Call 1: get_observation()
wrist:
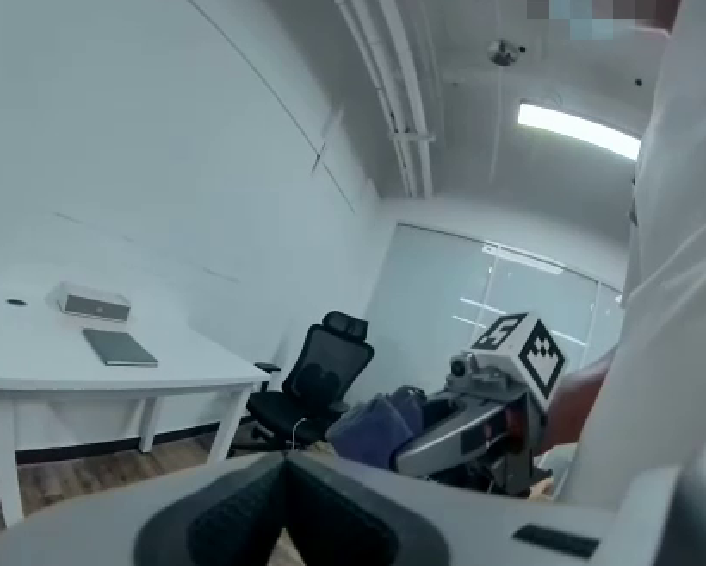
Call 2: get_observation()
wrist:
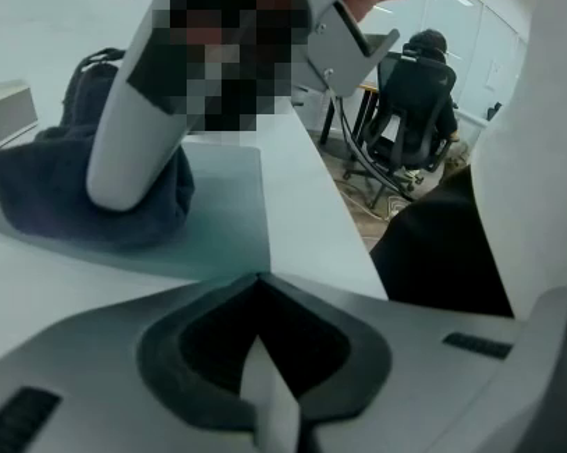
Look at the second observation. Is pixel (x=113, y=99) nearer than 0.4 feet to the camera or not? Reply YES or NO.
YES.
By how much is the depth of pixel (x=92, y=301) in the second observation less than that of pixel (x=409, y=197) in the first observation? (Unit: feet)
9.4
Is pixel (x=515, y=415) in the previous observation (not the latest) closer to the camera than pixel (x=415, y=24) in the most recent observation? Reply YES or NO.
YES.
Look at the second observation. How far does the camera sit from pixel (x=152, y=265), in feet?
0.4
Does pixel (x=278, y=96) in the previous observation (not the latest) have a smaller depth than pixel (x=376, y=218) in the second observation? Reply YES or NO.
YES.
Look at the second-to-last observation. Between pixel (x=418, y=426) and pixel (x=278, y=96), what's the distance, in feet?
5.5
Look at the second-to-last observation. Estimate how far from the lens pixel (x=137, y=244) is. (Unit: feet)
2.6
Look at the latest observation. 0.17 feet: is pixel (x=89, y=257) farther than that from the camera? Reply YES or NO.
YES.
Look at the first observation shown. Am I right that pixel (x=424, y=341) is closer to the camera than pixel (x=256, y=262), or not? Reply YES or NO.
NO.
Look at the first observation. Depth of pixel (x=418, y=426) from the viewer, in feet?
0.7
